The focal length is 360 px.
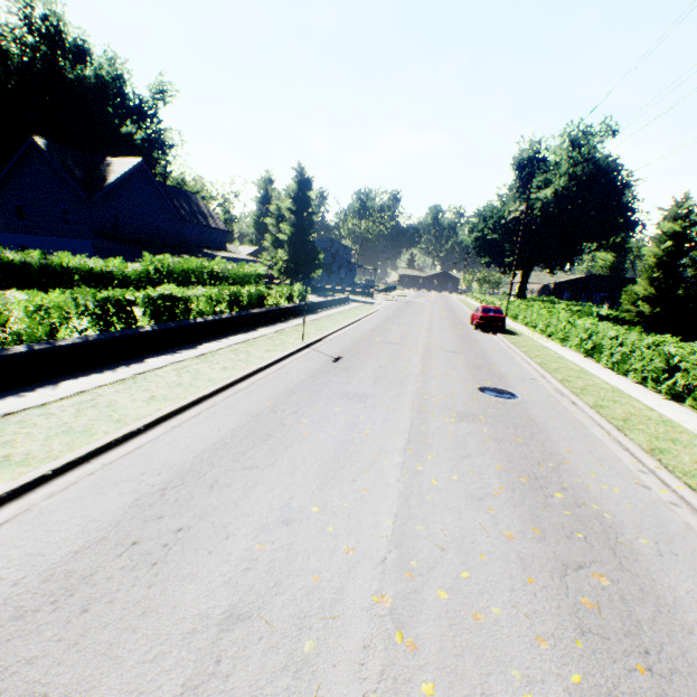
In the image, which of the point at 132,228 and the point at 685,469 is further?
the point at 132,228

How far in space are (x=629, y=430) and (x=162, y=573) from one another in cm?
946

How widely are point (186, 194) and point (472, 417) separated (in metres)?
49.4

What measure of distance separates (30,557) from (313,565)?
273cm

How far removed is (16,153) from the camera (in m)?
29.3

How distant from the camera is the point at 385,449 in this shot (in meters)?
6.30

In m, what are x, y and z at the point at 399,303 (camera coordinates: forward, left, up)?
(42.38, -6.05, 5.25)

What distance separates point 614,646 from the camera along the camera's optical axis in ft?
10.3

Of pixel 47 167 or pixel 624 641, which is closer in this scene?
pixel 624 641

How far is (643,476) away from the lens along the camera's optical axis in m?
6.33

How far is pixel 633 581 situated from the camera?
154 inches

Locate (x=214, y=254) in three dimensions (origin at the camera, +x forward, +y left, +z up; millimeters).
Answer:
(38280, 14390, 10028)

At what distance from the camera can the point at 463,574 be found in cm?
374

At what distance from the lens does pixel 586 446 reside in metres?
7.31

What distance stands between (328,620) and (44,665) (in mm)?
2095

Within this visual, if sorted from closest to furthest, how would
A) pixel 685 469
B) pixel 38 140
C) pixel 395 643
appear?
pixel 395 643
pixel 685 469
pixel 38 140

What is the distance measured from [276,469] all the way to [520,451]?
4.56m

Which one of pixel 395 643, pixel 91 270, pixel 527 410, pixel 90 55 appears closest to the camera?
pixel 395 643

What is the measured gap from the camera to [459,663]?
2.85m

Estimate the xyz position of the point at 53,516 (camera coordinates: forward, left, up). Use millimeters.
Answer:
(3972, 3315, -1885)

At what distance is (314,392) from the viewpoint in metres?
8.90

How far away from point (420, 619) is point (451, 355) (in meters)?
12.7
